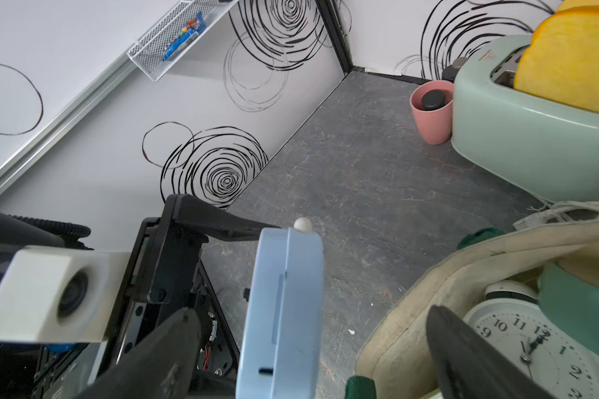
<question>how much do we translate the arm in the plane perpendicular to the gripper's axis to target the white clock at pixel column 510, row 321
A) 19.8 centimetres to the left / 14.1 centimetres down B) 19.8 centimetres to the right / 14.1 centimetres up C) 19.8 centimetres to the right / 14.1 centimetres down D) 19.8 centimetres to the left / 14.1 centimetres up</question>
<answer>C</answer>
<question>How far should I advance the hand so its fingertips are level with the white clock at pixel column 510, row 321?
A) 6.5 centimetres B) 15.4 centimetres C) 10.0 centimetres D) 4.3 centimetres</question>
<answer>C</answer>
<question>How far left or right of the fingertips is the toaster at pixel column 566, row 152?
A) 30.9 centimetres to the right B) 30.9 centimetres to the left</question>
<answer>A</answer>
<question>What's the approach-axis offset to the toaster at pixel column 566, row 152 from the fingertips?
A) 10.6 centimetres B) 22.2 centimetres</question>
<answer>B</answer>
